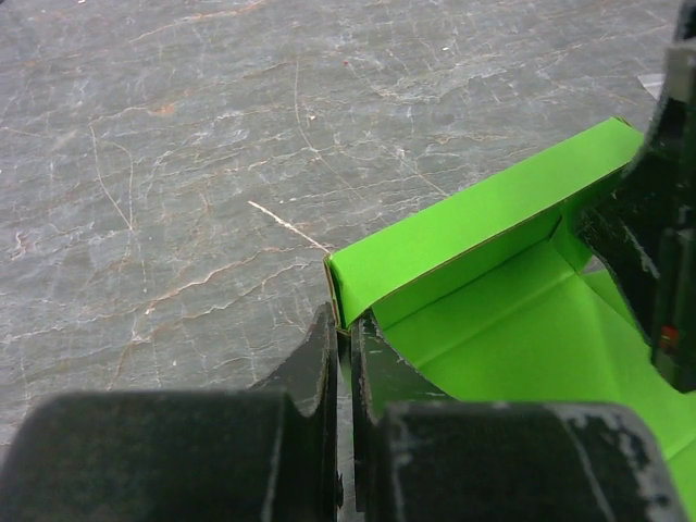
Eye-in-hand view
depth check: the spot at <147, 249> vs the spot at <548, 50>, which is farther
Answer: spot at <548, 50>
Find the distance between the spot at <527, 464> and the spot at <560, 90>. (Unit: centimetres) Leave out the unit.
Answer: 32.8
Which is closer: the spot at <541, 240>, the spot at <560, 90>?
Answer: spot at <541, 240>
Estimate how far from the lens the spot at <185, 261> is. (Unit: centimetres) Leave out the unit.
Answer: 24.3
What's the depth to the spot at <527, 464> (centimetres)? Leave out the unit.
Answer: 3.0
